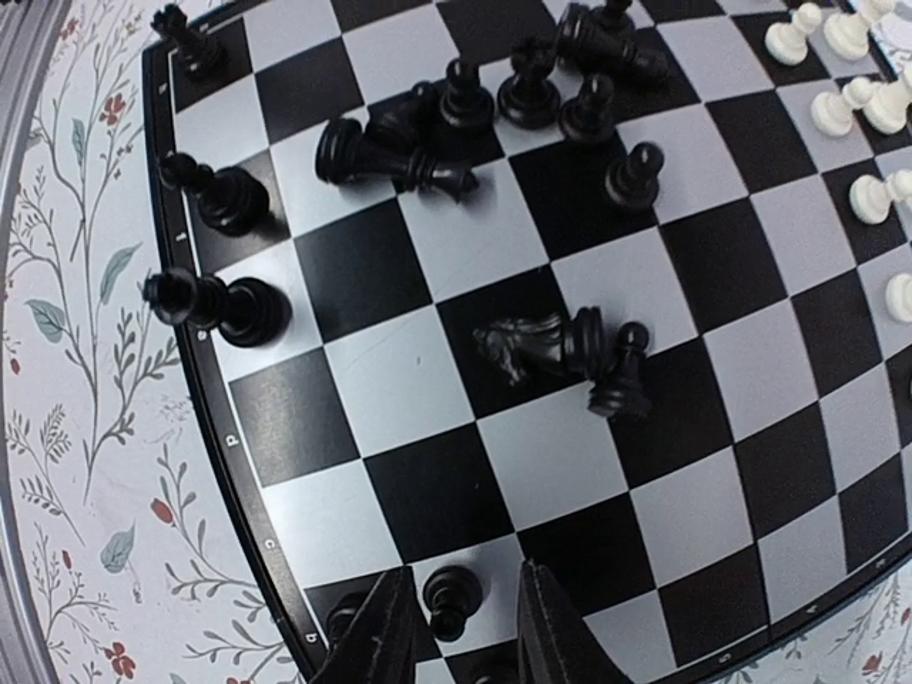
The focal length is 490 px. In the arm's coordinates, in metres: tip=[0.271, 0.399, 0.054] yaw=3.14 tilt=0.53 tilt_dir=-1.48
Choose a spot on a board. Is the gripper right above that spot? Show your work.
Board: pixel (707, 526)
Spot straight below the gripper: (469, 546)
Error right in the image ≈ 0.066 m
Error up in the image ≈ 0.001 m
Image right, in the arm's axes = (cos(yaw), sin(yaw)) = (cos(3.14), sin(3.14)) = (-1.000, 0.002)
Image up, in the arm's axes = (-sin(yaw), cos(yaw)) = (-0.002, -1.000)
Move = error right * image right + error up * image up = 0.066 * (-1.000, 0.002) + 0.001 * (-0.002, -1.000) = (-0.066, -0.001) m
Goal = tip + move = (0.271, 0.399) + (-0.066, -0.001) = (0.205, 0.398) m
Length of the move = sqrt((-0.066)^2 + (-0.001)^2) = 0.066 m
Lined up (within 0.02 m)? 0.066 >= 0.02, so no
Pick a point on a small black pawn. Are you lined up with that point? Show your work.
Small black pawn: pixel (527, 96)
Spot straight below the gripper: (469, 546)
Error right in the image ≈ 0.020 m
Error up in the image ≈ 0.118 m
Image right, in the arm's axes = (cos(yaw), sin(yaw)) = (cos(3.14), sin(3.14)) = (-1.000, 0.002)
Image up, in the arm's axes = (-sin(yaw), cos(yaw)) = (-0.002, -1.000)
Move = error right * image right + error up * image up = 0.020 * (-1.000, 0.002) + 0.118 * (-0.002, -1.000) = (-0.020, -0.118) m
Goal = tip + move = (0.271, 0.399) + (-0.020, -0.118) = (0.251, 0.281) m
Length of the move = sqrt((-0.020)^2 + (-0.118)^2) = 0.120 m
Lined up (within 0.02 m)? 0.120 >= 0.02, so no
